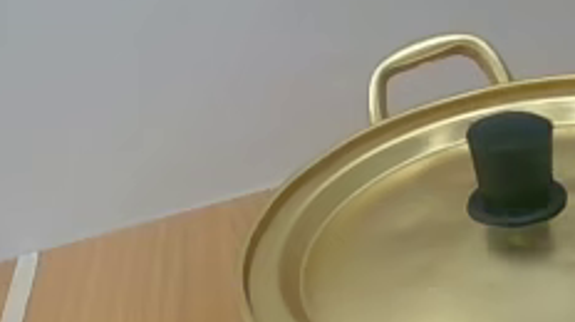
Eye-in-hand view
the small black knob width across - 0.02 meters
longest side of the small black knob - 0.03 meters
